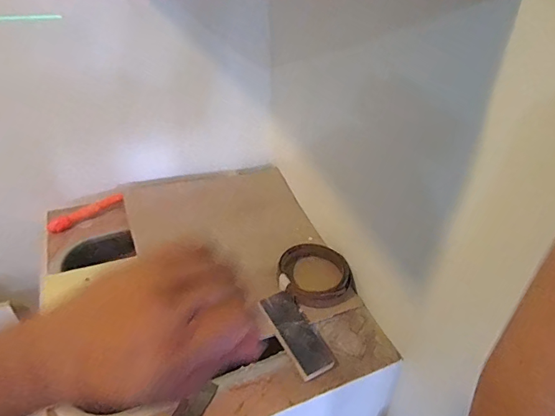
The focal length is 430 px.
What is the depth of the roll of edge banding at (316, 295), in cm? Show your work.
Endpoints: (277, 277), (353, 277)
Actual size: about 15.3 cm
Apparent size = 353 - 277 = 76 px
Depth = focal length * actual size / apparent size = 430 * 15.3 / 76 = 86.6 cm
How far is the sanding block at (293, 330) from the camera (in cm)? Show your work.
Endpoints: (272, 294), (323, 373)
Actual size: about 16.9 cm
Apparent size = sqrt((323 - 272)^2 + (373 - 294)^2) = 94 px
Depth = focal length * actual size / apparent size = 430 * 16.9 / 94 = 77.3 cm
